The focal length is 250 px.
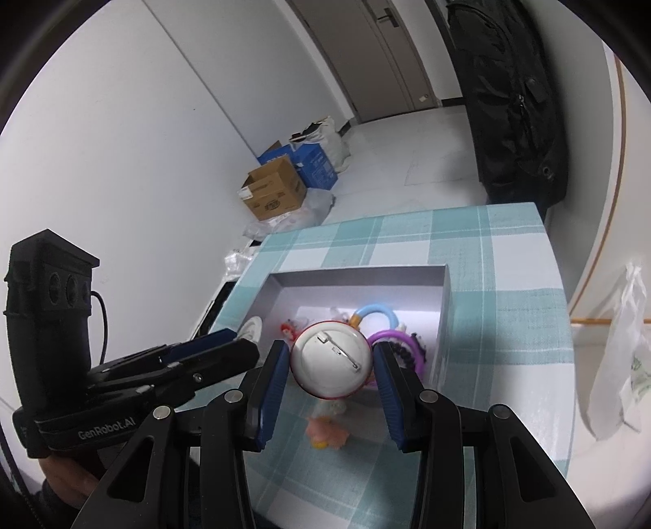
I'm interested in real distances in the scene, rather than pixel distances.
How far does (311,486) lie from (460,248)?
27.1 centimetres

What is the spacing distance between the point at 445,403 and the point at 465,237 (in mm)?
230

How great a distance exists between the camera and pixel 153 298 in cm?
83.7

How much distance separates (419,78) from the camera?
1565mm

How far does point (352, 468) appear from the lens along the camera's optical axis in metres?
0.15

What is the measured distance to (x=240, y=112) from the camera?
1.12m

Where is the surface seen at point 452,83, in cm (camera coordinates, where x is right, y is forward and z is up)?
(104.8, 148.2, 173.9)

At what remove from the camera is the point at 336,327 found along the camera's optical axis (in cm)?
12.8

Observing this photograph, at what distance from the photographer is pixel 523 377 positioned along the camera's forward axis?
0.14 m

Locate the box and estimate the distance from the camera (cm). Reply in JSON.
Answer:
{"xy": [358, 275], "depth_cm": 21.3}

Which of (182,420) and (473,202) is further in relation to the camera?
(473,202)

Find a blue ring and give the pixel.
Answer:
[373,309]

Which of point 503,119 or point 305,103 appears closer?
point 503,119

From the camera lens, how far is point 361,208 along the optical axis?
115.7 centimetres

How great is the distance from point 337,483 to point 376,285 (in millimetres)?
170

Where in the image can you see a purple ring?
(397, 346)

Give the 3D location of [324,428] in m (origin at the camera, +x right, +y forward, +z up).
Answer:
(-0.006, 0.171, -0.113)

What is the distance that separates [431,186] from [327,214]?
1.743 feet

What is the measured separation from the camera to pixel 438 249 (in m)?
0.26

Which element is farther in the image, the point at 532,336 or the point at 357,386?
the point at 532,336
